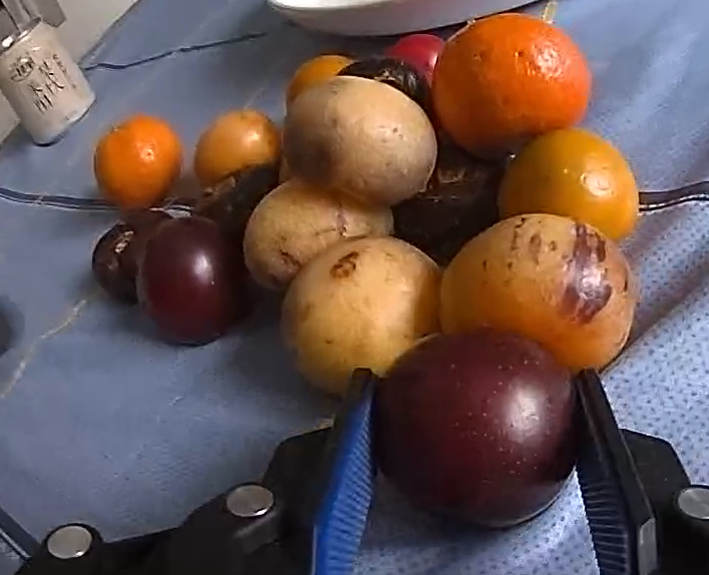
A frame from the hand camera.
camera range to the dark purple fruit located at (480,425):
0.10 metres.
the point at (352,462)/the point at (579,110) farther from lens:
The point at (579,110).
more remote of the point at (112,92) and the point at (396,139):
The point at (112,92).
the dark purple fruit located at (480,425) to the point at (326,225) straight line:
0.09 metres.
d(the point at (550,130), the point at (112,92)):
0.41 metres.
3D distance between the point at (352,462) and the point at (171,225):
0.13 metres.
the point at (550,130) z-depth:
0.16 metres.
